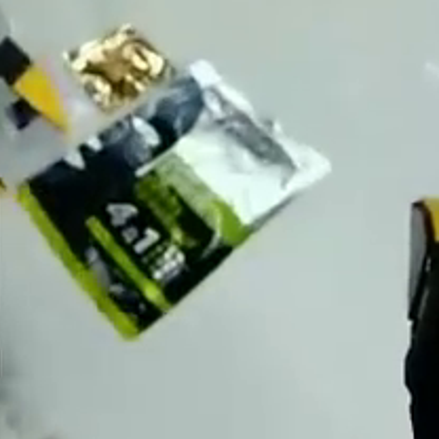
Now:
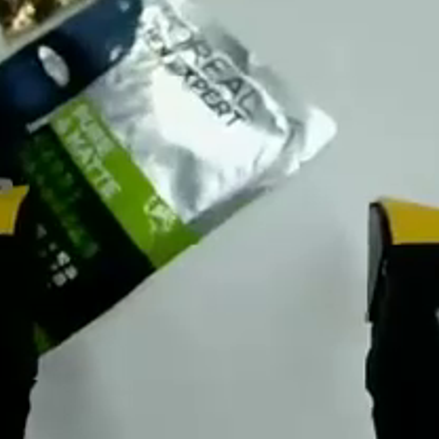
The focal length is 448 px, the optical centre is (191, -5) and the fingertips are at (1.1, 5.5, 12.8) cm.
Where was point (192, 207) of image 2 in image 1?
[250, 214]
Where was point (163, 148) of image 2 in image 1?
[229, 180]
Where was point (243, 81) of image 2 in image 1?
[271, 139]
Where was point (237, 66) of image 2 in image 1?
[267, 130]
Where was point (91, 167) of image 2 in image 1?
[188, 193]
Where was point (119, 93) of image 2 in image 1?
[196, 147]
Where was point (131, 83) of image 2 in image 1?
[204, 141]
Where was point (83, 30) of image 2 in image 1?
[163, 109]
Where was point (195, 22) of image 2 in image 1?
[238, 102]
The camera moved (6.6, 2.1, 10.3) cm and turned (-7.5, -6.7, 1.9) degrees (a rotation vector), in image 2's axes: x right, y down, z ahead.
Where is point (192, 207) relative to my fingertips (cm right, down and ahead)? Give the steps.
Match in image 1: (250, 214)
Lens distortion: too large to triangulate
Estimated depth ≈ 14.2 cm
Right of the camera ≈ 0.0 cm
Down from the camera ≈ 7.3 cm
From the fingertips = (right, down, depth) - fingertips = (0.0, 7.3, 14.2) - (1.1, 5.5, 12.8) = (-1.1, 1.8, 1.4) cm
Between the fingers? maybe
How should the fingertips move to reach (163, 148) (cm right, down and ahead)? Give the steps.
Match in image 1: (229, 180)
Lens distortion: noticeable, but triangulation still works here
With the camera's turn undone = (229, 180) rotated by (7.5, 6.7, -1.9) degrees = (285, 115)
Disparity in x = 285 - 163 = 122 px
Pixels from centre = 285 - 191 = 94 px
Depth = (focal length × move right - pixels from centre × move ahead) / disparity = (448 × 6.6 - 94 × 10.3) / 122 = (2956.8 - 968.2) / 122 = 1988.6 / 122 = 16.3 cm
Right of the camera ≈ -1.1 cm
Down from the camera ≈ 5.8 cm
From the fingertips = (right, down, depth) - fingertips = (-1.1, 5.8, 16.3) - (1.1, 5.5, 12.8) = (-2.2, 0.3, 3.5) cm
Between the fingers? no
